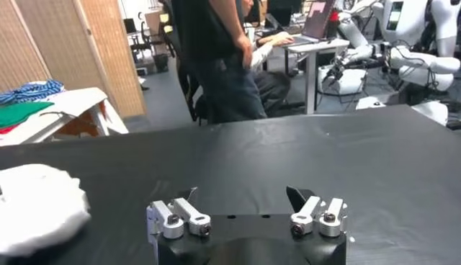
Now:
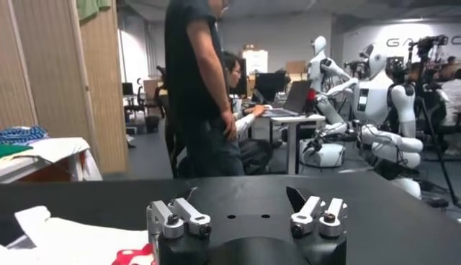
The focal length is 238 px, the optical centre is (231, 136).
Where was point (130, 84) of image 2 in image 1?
[131, 20]
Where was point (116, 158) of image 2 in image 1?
[133, 102]
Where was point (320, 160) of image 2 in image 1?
[340, 87]
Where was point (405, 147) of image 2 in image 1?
[439, 69]
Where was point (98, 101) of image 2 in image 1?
[103, 44]
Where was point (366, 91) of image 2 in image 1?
[400, 4]
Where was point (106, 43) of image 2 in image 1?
out of view
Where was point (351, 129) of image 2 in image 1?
[378, 54]
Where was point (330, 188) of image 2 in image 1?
[360, 126]
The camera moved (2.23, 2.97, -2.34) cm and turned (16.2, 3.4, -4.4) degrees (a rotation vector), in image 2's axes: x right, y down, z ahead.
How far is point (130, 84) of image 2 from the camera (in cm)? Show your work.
Match in image 1: (131, 20)
Lens distortion: small
Corrected for the turn = (131, 20) rotated by (-16.2, -3.4, 4.4) degrees = (130, 86)
Disparity in y = 86 - 84 = 2 px, too small to triangulate
Depth by eye ~ 579.1 cm
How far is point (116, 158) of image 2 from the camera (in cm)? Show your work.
Match in image 1: (133, 102)
Lens distortion: small
Corrected for the turn = (133, 102) rotated by (-16.2, -3.4, 4.4) degrees = (117, 162)
Disparity in y = 162 - 158 = 4 px, too small to triangulate
Depth by eye ~ 260.4 cm
